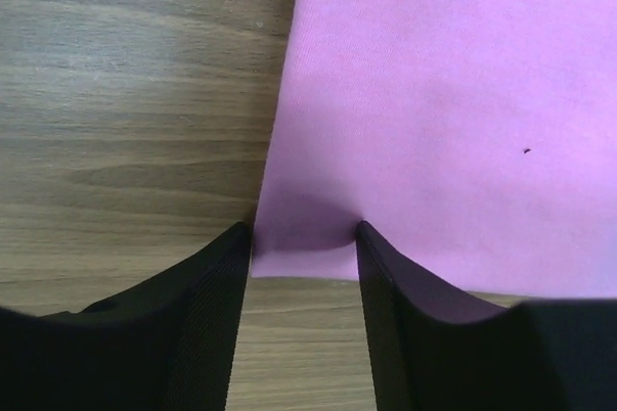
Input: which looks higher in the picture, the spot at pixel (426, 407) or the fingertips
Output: The fingertips.
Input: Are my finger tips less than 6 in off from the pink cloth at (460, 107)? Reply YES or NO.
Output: YES.
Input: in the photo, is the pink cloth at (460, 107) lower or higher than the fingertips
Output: Higher.
